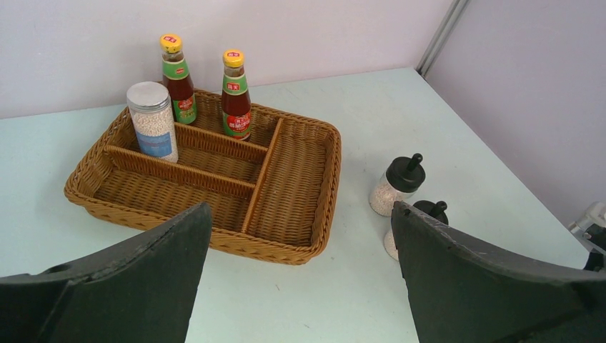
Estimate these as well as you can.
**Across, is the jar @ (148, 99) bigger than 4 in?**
no

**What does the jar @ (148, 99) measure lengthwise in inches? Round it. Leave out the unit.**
5

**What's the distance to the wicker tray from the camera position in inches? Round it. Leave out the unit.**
23

